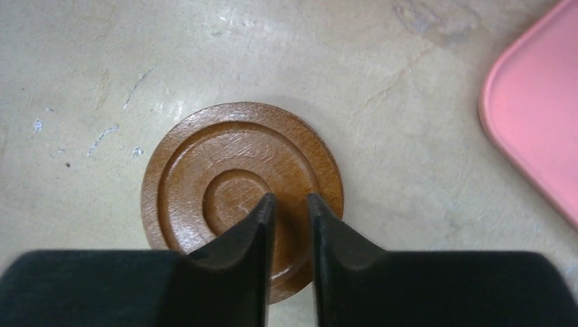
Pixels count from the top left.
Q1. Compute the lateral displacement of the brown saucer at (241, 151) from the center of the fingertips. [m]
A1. Left: 0.03 m.

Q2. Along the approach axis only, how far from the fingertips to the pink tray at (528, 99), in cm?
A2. 4 cm.

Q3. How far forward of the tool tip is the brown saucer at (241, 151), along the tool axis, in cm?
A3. 3 cm.

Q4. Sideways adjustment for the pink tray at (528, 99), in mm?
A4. Right: 126 mm.

